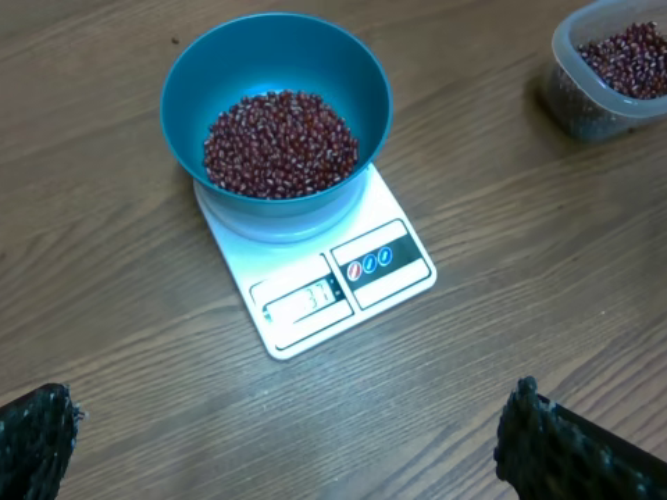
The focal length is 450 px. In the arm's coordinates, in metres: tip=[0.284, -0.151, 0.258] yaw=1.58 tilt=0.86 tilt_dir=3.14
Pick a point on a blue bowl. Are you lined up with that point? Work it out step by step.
Blue bowl: pixel (275, 50)
Spot straight below the gripper: (286, 433)
Error right in the picture ≈ -0.015 m
Error up in the picture ≈ 0.295 m
Picture right, in the arm's axes = (cos(yaw), sin(yaw)) = (cos(1.58), sin(1.58)) = (-0.009, 1.000)
Picture up, in the arm's axes = (-sin(yaw), cos(yaw)) = (-1.000, -0.009)
Move = error right × picture right + error up × picture up = -0.015 × (-0.009, 1.000) + 0.295 × (-1.000, -0.009) = (-0.295, -0.018) m
Target = tip + move = (0.284, -0.151) + (-0.295, -0.018) = (-0.011, -0.169) m
Length of the move = √((-0.295)² + (-0.018)²) = 0.296 m
Lined up (within 0.02 m)? 0.296 ≥ 0.02, so no
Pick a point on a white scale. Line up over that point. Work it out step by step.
White scale: pixel (331, 264)
Spot straight below the gripper: (286, 433)
Error right in the picture ≈ 0.033 m
Error up in the picture ≈ 0.128 m
Picture right, in the arm's axes = (cos(yaw), sin(yaw)) = (cos(1.58), sin(1.58)) = (-0.009, 1.000)
Picture up, in the arm's axes = (-sin(yaw), cos(yaw)) = (-1.000, -0.009)
Move = error right × picture right + error up × picture up = 0.033 × (-0.009, 1.000) + 0.128 × (-1.000, -0.009) = (-0.128, 0.032) m
Target = tip + move = (0.284, -0.151) + (-0.128, 0.032) = (0.156, -0.119) m
Length of the move = √((-0.128)² + 0.032²) = 0.132 m
Lined up to begin with (within 0.02 m)? 0.132 ≥ 0.02, so no
